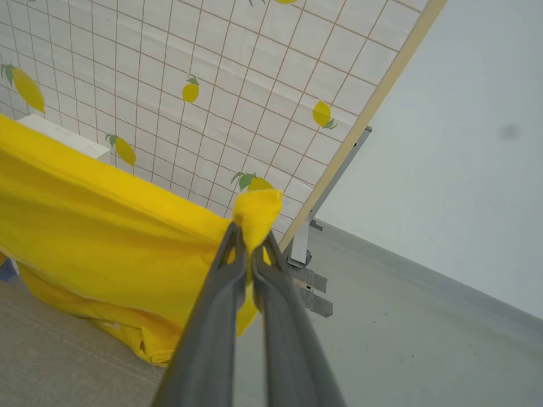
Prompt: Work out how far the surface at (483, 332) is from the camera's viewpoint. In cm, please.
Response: About 83.6 cm.

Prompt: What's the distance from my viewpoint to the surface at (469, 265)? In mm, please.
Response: About 827 mm.

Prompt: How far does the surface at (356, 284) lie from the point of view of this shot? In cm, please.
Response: Somewhere near 80.5 cm.

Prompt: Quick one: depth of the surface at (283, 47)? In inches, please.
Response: It's about 16.8 in away.

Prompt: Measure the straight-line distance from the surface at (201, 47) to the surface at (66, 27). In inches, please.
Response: They're about 10.0 in apart.

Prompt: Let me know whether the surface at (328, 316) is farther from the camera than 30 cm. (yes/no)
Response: Yes.

